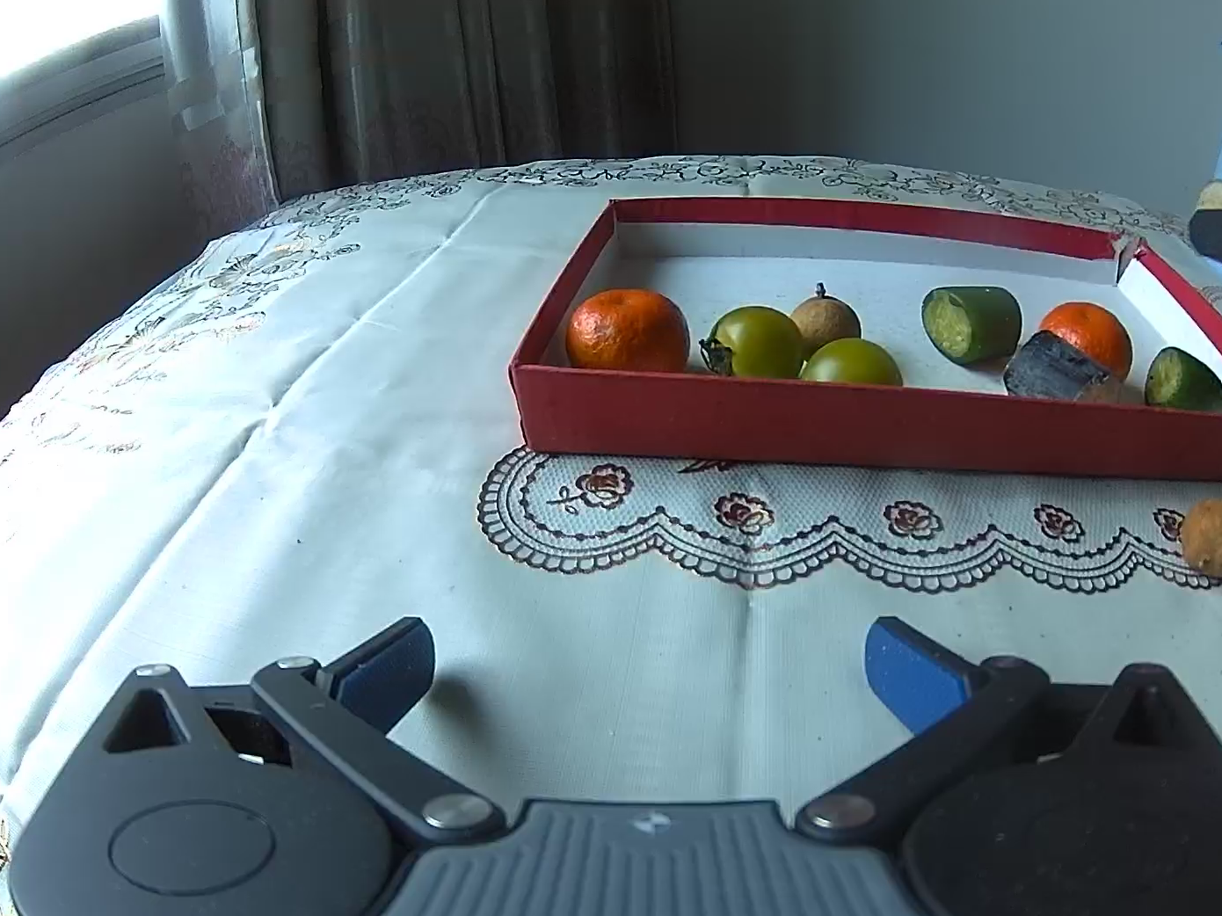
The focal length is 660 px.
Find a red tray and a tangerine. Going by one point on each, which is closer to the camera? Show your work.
Red tray: at (886, 253), depth ≈ 33.5 cm
Tangerine: at (622, 329), depth ≈ 22.5 cm
Compare the depths: 22.5 < 33.5
Closer to the camera: tangerine
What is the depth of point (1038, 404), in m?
0.178
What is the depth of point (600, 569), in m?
0.181
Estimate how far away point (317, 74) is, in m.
0.585
